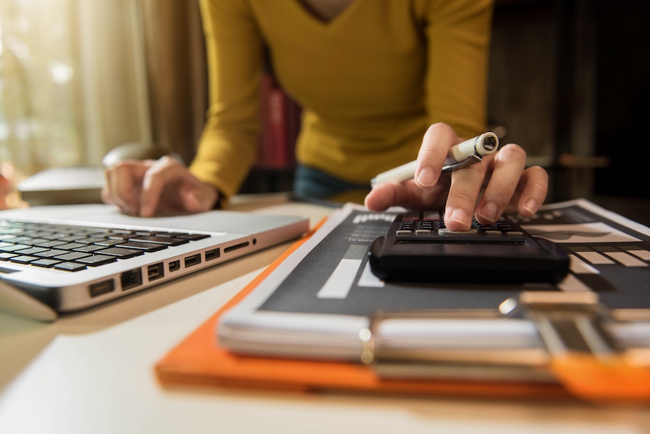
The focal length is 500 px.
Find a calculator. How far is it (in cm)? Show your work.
Position in the image: (463, 252)
Opposite edges: (370, 248), (567, 260)
Span in the image = √((567 − 370)² + (260 − 248)²) = 197 px
Real span ≈ 7.2 cm
Depth = focal length × real span / span in the image = 500 × 7.2 / 197 = 18.3 cm
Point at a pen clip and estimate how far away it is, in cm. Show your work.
Position in the image: (463, 163)
Opposite edges: (442, 170), (481, 156)
Span in the image = √((481 − 442)² + (170 − 156)²) = 41 px
Real span ≈ 2.0 cm
Depth = focal length × real span / span in the image = 500 × 2.0 / 41 = 24.4 cm
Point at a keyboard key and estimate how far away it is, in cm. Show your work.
Position in the image: (160, 240)
Opposite edges: (129, 238), (188, 242)
Span in the image = √((188 − 129)² + (242 − 238)²) = 59 px
Real span ≈ 2.9 cm
Depth = focal length × real span / span in the image = 500 × 2.9 / 59 = 24.6 cm
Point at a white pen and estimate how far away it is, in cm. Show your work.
Position in the image: (453, 158)
Opposite edges: (371, 183), (497, 141)
Span in the image = √((497 − 371)² + (183 − 141)²) = 133 px
Real span ≈ 6.3 cm
Depth = focal length × real span / span in the image = 500 × 6.3 / 133 = 23.7 cm
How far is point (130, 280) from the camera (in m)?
0.204
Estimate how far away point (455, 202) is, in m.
0.230
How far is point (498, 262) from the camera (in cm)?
17.5
